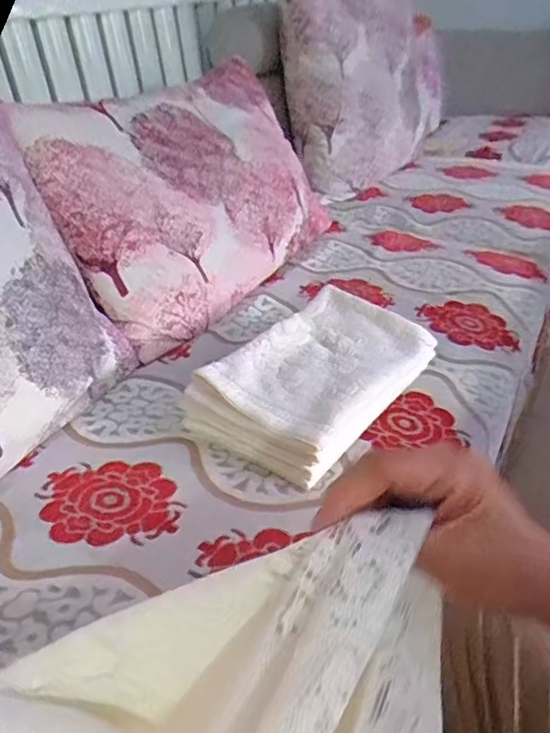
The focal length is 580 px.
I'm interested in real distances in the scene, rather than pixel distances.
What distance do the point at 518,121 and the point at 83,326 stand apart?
64.26 inches

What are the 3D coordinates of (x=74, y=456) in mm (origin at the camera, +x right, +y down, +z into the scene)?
(-250, 112, 709)

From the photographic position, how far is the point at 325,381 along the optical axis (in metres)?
0.709

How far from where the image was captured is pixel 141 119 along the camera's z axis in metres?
0.929

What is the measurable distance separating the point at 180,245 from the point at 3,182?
28.2 centimetres

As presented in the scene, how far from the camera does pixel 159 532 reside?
0.605 meters

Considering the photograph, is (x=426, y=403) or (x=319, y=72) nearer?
(x=426, y=403)

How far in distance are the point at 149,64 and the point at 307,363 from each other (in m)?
0.948

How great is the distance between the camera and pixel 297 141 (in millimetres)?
1449

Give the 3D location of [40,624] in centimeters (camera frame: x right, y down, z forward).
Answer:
(-21.3, 23.4, 51.1)

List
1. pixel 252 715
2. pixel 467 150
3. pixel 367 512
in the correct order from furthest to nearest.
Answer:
pixel 467 150, pixel 367 512, pixel 252 715

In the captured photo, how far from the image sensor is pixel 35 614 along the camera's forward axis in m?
0.517

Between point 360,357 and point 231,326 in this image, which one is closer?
point 360,357

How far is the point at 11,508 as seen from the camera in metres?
0.640

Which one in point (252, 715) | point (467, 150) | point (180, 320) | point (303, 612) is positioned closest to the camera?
point (252, 715)

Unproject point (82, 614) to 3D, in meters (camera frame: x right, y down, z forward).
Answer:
(-0.177, 0.228, 0.518)

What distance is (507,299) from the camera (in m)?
1.059

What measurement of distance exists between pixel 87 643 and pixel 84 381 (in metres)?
0.461

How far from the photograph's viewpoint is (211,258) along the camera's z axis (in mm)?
955

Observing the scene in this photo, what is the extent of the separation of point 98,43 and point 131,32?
9.9 cm

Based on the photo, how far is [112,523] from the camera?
0.617 m

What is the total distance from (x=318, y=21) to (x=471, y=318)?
0.730 m

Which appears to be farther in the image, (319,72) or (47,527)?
(319,72)
